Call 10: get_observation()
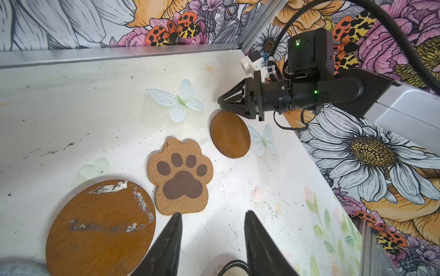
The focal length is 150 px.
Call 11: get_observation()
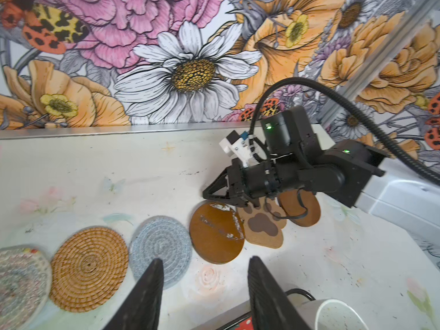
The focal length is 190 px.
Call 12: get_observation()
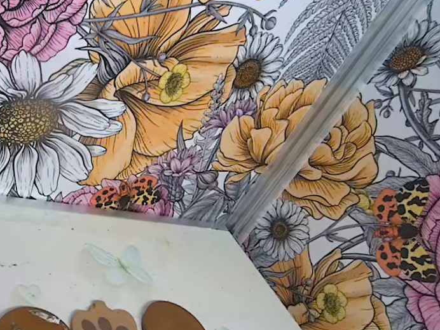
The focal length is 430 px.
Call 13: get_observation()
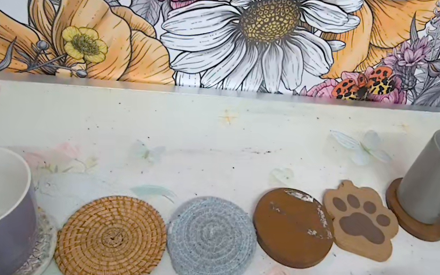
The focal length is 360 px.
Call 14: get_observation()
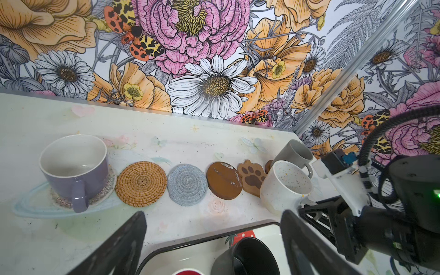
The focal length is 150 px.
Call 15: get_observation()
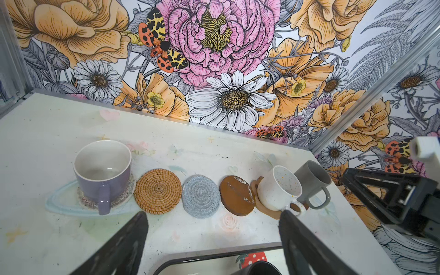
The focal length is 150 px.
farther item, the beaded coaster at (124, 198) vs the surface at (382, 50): surface at (382, 50)
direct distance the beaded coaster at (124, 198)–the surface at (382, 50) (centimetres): 93.8
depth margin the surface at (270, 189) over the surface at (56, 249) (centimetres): 16.8
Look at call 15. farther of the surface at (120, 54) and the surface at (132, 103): surface at (132, 103)
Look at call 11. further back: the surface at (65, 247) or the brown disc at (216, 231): brown disc at (216, 231)
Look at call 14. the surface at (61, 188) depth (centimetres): 24.7
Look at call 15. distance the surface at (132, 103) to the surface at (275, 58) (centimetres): 51.5
